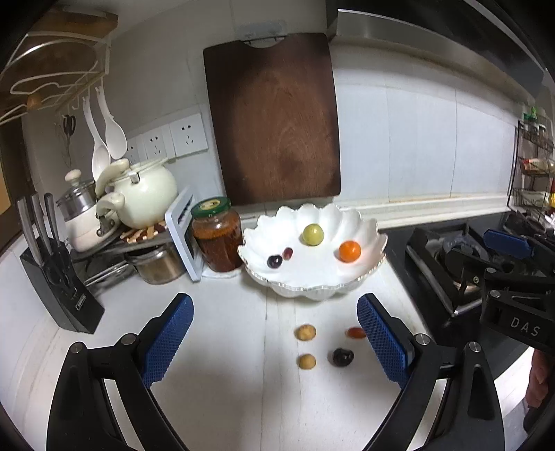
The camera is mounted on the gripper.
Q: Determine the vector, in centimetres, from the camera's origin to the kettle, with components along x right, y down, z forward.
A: (-25.3, -8.0, 35.9)
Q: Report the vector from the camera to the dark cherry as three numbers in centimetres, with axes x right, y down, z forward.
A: (0.0, 5.1, 42.0)
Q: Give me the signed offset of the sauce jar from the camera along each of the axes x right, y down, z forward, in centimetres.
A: (-10.9, 0.8, 39.6)
